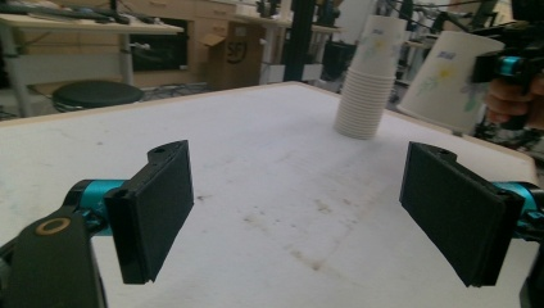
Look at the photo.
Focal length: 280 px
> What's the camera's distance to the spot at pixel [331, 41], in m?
Maybe 3.531 meters.
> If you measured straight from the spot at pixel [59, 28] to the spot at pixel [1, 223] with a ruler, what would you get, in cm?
122.8 centimeters
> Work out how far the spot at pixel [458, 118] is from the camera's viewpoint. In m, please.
I'd estimate 0.263 meters.
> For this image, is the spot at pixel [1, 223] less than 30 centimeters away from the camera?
yes
